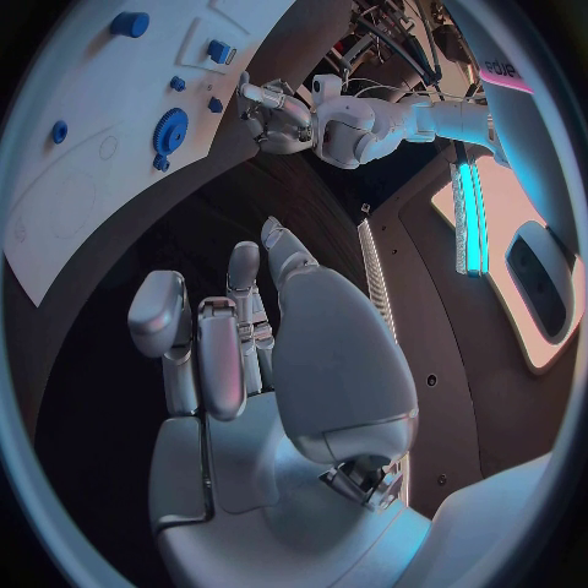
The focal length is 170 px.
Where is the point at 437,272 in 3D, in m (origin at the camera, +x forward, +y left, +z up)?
(1.277, -1.510, 0.173)

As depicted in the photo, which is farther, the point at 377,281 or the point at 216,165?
the point at 377,281

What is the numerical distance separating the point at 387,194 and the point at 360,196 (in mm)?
498

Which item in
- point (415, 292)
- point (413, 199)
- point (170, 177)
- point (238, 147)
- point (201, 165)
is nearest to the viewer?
point (170, 177)

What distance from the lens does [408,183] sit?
210.7 centimetres

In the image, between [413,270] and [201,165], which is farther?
[413,270]

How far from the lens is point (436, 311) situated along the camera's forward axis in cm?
117.1

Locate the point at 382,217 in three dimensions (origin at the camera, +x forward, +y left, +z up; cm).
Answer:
(235.8, -153.1, 100.5)

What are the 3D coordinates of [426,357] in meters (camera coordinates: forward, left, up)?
(1.103, -1.193, -0.441)

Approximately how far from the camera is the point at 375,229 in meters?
2.394

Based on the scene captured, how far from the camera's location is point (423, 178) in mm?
1848

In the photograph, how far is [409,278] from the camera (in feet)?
5.102

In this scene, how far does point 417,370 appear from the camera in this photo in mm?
1129

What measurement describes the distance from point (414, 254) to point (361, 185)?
139.1 cm

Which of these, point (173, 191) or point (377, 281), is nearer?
point (173, 191)

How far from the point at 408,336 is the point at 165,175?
1.832 metres

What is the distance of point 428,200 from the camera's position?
1654 mm

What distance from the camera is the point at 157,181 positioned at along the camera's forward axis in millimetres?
221

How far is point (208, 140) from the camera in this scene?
0.278 meters

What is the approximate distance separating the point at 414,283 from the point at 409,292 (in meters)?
0.095

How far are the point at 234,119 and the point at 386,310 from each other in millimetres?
1863

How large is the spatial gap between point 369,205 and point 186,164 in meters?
3.019

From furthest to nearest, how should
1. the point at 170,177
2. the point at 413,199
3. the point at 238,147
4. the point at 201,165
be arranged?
1. the point at 413,199
2. the point at 238,147
3. the point at 201,165
4. the point at 170,177
